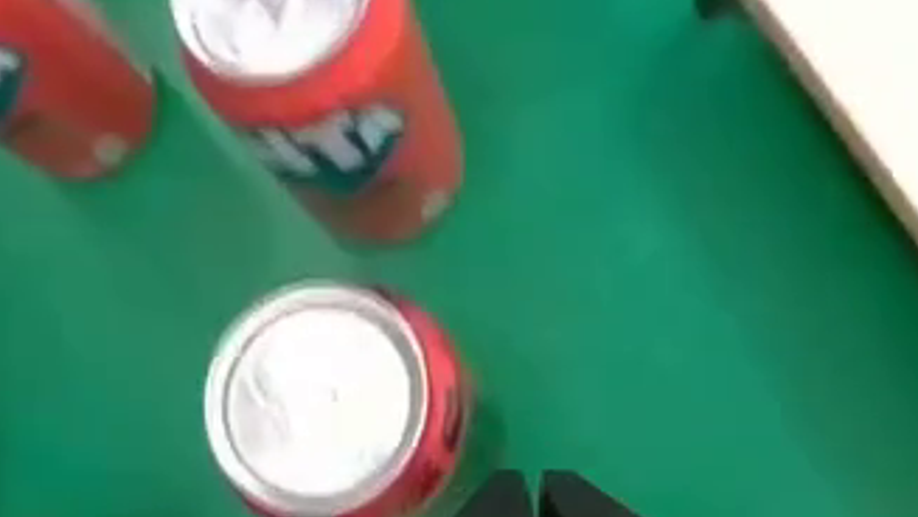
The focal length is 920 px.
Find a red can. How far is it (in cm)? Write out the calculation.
Position in the image: (332, 411)
Opposite edges: (207, 384), (463, 432)
Size in the image = sqrt((463 - 207)**2 + (432 - 384)**2) = 260 px
True size ~ 6.2 cm
Depth = focal length * true size / size in the image = 920 * 6.2 / 260 = 21.9 cm
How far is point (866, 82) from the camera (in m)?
0.284
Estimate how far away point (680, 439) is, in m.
0.318
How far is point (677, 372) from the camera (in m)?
0.322
